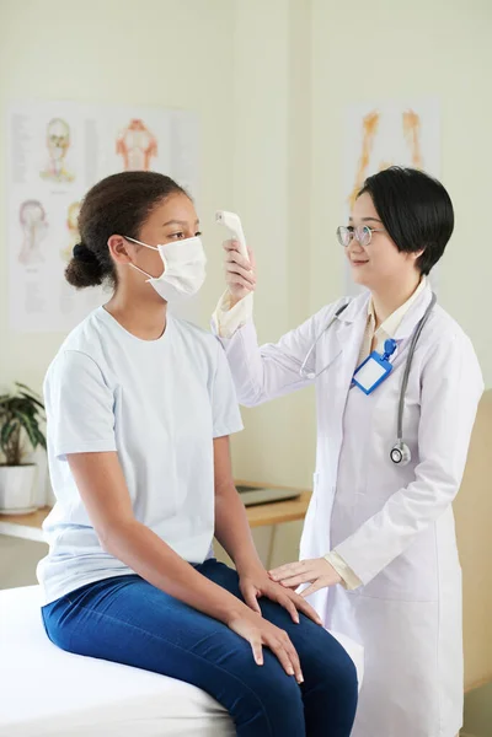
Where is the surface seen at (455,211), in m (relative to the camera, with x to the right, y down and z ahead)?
(0.63, -0.47, 3.05)

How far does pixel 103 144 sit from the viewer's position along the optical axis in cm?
326

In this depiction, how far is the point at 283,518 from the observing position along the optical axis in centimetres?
301

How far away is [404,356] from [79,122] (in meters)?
1.59

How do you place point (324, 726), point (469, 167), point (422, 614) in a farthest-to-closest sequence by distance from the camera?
point (469, 167)
point (422, 614)
point (324, 726)

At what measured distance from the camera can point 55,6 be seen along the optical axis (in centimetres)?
315

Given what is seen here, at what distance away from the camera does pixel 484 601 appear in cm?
250

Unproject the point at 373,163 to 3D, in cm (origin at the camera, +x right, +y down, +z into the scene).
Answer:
(41, -66, 326)

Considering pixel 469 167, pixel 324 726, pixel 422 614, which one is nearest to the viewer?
pixel 324 726

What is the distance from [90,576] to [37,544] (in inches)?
53.2

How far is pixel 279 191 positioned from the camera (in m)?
3.39

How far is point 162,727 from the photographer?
1.56 metres

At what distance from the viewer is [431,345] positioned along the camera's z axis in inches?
81.4

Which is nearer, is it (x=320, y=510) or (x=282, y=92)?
(x=320, y=510)

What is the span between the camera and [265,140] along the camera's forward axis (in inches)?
135

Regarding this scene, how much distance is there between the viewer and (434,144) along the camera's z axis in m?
3.09

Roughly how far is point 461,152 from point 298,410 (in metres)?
1.01

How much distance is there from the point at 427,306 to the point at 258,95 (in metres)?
1.55

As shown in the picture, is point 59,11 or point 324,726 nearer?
point 324,726

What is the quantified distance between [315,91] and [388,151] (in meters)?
0.38

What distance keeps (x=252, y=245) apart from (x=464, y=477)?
1.37m

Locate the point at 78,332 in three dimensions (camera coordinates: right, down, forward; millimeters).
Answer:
(-303, -65, 1832)

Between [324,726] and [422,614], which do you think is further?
[422,614]
